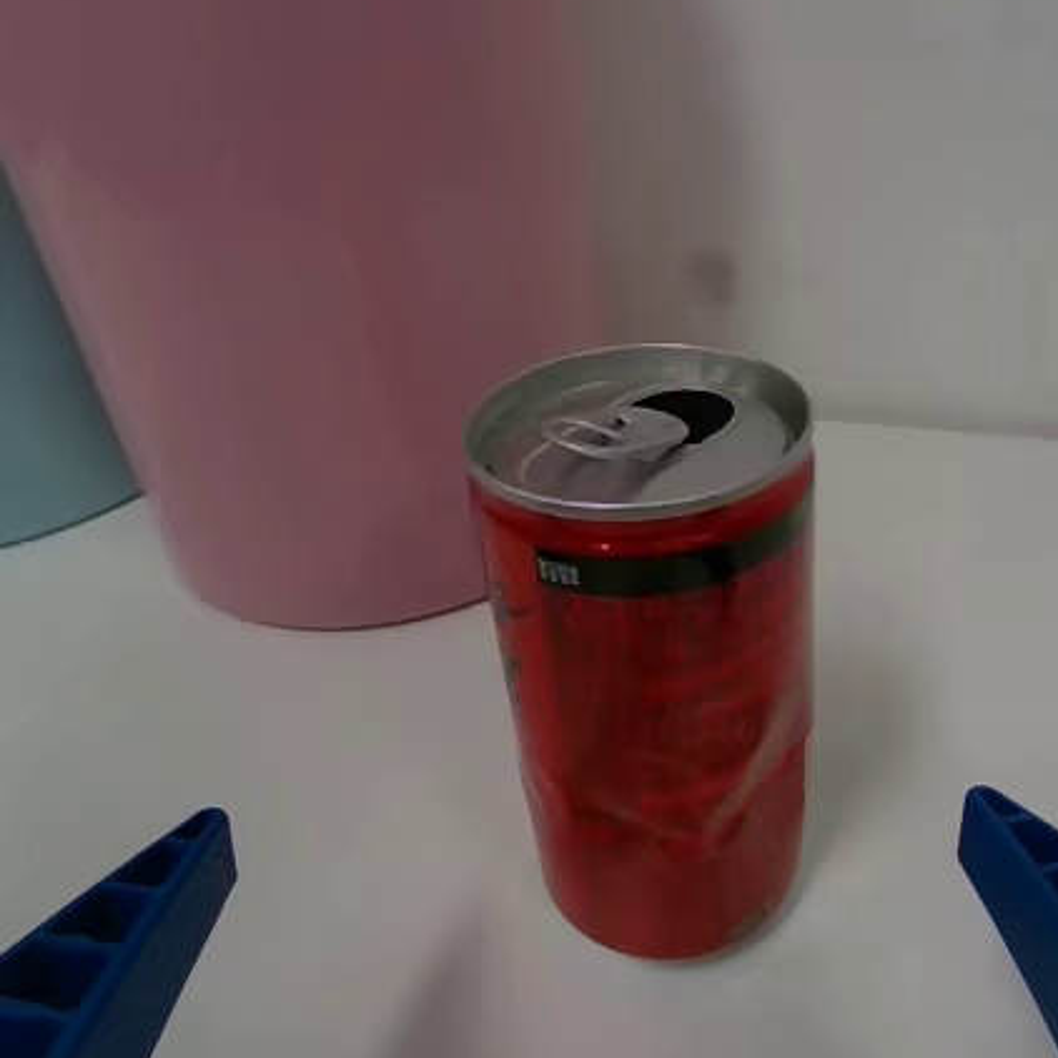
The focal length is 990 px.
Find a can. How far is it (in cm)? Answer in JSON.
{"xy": [645, 668], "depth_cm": 14.2}
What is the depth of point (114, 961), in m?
0.11
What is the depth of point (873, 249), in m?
0.33
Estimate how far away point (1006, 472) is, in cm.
31.9
